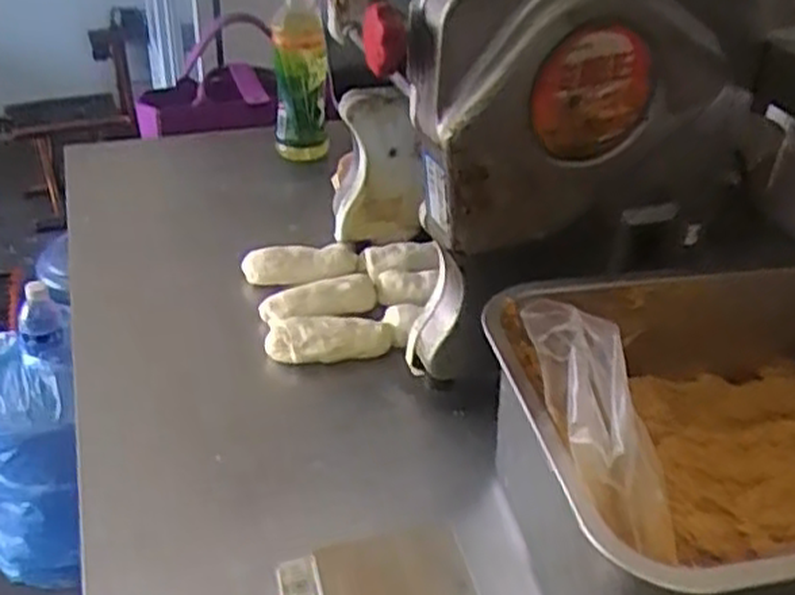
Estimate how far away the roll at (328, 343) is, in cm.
77.0
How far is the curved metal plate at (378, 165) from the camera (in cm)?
88.6
